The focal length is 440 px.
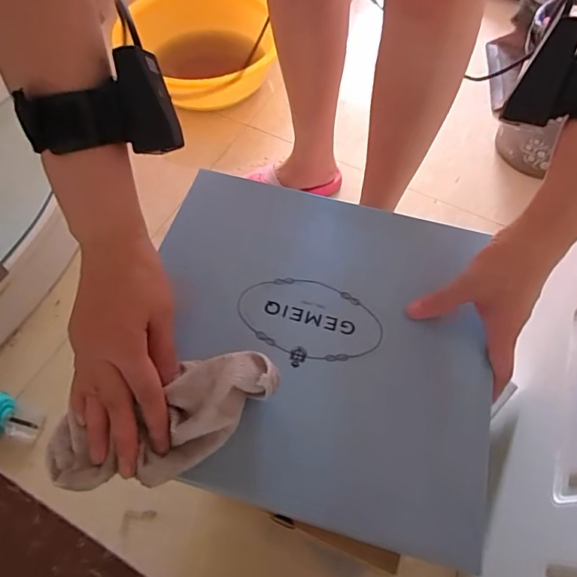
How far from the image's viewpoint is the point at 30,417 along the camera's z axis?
2.251 feet

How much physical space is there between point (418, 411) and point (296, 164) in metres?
0.560

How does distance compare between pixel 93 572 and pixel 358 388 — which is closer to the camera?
pixel 358 388

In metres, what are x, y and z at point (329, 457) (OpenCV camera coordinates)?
(0.035, 0.143, 0.380)

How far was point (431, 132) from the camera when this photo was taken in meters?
0.605

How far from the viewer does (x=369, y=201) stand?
69.8 cm

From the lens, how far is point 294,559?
62.9cm

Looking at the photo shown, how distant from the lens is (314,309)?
391mm

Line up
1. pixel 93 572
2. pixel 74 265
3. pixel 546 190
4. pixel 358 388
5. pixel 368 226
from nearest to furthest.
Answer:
pixel 546 190
pixel 358 388
pixel 368 226
pixel 93 572
pixel 74 265

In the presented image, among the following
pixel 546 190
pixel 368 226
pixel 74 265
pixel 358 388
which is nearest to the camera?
pixel 546 190

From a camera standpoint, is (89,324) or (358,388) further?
(358,388)

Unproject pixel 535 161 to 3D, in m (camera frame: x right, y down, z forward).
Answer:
(0.486, -0.251, 0.860)

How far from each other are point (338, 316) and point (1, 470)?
568mm

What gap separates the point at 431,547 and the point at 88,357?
27.6 cm

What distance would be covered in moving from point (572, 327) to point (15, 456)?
768 mm

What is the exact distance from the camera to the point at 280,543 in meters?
0.639

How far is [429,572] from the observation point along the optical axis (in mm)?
599

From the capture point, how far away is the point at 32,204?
715mm

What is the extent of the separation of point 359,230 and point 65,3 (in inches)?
12.44

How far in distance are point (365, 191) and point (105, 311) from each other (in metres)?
0.489

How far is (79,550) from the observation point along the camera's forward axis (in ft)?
1.981

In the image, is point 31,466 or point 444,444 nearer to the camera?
point 444,444

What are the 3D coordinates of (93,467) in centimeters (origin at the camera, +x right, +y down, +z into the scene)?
(-13.9, 12.7, 32.1)
